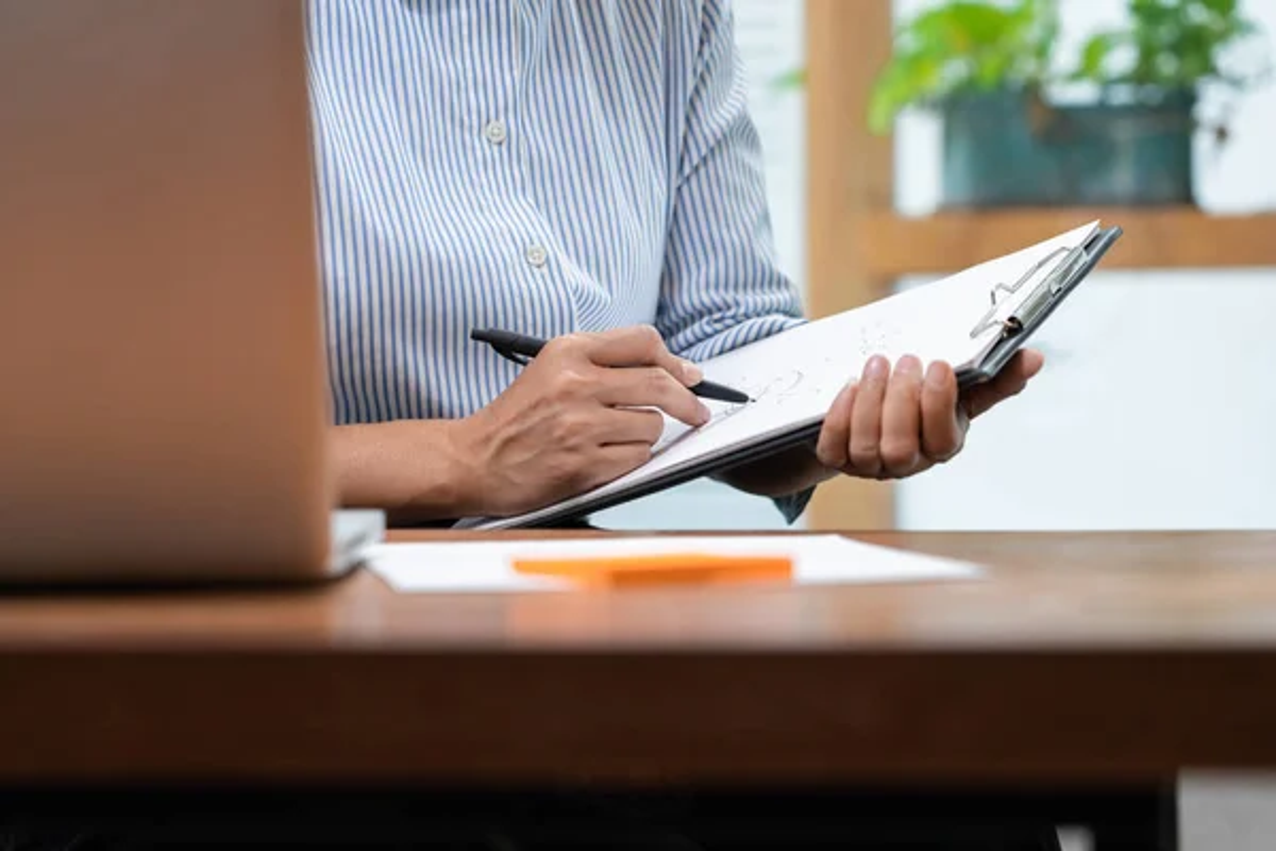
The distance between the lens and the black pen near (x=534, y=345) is 1291 millimeters.
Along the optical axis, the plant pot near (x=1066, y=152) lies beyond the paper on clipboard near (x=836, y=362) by 1039 millimeters.
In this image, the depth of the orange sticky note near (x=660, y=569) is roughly 863 millimeters.
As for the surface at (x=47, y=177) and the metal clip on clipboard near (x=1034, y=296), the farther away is the metal clip on clipboard near (x=1034, y=296).
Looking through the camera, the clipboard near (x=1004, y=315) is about 1110 millimeters away.
